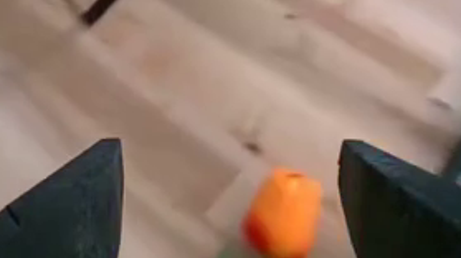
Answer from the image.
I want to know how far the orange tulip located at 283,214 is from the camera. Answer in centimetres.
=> 26.3 centimetres.
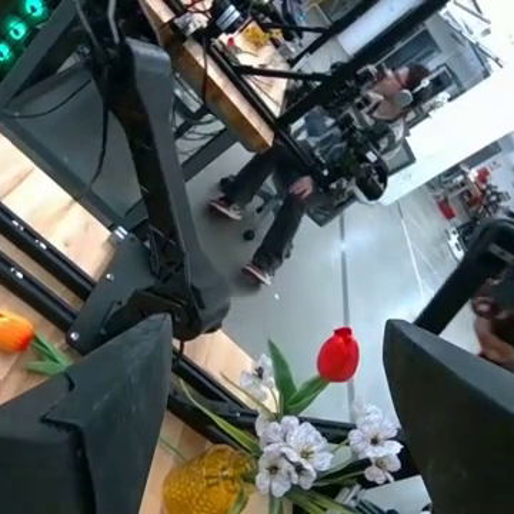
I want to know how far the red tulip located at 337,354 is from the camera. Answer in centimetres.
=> 35.1 centimetres.
